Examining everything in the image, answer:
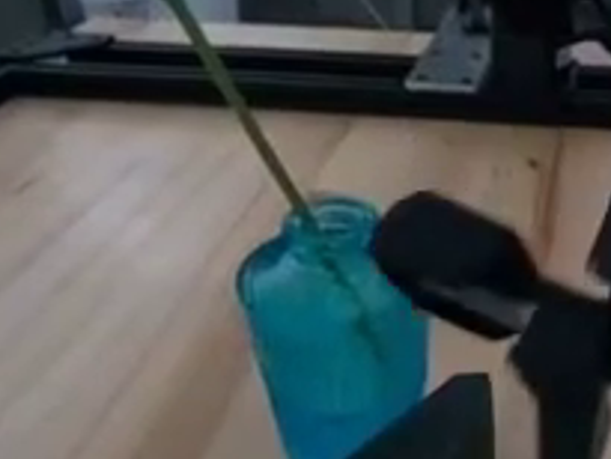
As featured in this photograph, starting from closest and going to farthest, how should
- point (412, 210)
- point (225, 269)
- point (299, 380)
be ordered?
point (412, 210)
point (299, 380)
point (225, 269)

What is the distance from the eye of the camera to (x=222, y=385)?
434 millimetres

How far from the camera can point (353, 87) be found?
68.7 centimetres

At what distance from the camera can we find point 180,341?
46.8cm

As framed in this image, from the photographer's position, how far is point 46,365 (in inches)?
18.26

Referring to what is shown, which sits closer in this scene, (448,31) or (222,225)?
(222,225)

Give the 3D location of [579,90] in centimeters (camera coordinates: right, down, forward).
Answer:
(18.6, -9.6, 64.6)

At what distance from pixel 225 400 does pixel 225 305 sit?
75 mm

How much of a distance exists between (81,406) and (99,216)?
173 millimetres

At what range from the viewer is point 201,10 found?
8.577ft

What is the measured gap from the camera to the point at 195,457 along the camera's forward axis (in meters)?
0.396

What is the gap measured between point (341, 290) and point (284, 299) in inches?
0.77

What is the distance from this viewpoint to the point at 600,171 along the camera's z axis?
58.0 cm

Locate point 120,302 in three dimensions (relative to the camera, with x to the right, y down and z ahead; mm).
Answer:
(-84, 36, 503)

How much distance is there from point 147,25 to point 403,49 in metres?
0.217

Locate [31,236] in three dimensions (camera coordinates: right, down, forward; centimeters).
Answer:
(-14.0, 0.5, 57.1)

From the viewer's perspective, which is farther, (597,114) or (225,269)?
(597,114)

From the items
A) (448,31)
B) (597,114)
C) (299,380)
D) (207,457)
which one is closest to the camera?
(299,380)

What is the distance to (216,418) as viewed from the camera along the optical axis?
16.31 inches

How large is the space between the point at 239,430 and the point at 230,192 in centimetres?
21.8

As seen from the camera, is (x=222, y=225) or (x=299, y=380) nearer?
(x=299, y=380)

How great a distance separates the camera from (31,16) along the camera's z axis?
354.2cm

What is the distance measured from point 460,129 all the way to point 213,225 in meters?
0.188
